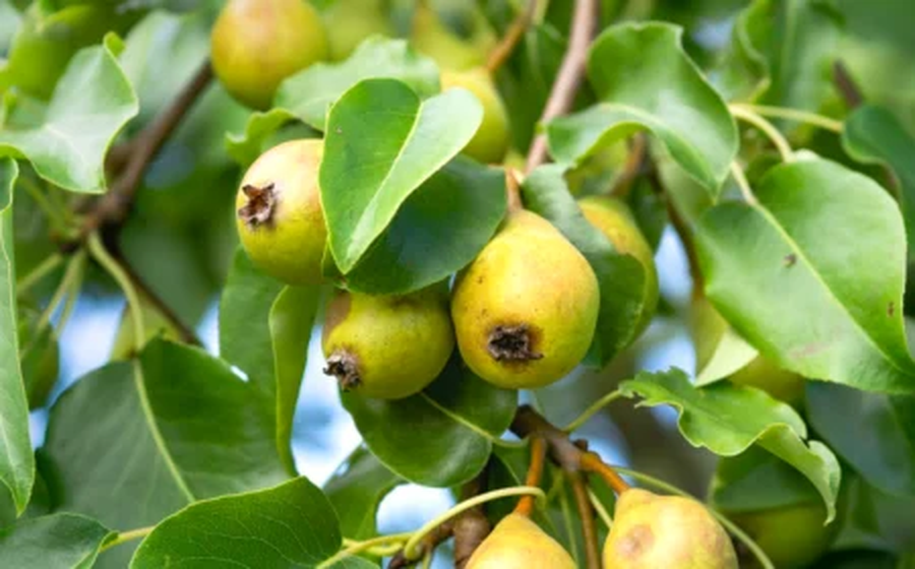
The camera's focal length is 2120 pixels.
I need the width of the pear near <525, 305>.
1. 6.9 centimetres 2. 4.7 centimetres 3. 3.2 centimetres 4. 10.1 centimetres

2.

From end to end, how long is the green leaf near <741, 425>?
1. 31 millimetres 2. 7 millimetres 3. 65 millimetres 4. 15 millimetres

3.

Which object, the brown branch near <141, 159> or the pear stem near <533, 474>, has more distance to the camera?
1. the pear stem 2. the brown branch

2.

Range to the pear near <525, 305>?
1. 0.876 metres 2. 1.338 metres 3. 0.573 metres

3.

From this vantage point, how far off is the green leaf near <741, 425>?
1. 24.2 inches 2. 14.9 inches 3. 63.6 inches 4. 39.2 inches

1.

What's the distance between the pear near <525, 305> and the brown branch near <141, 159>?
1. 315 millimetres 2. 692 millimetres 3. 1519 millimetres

1.

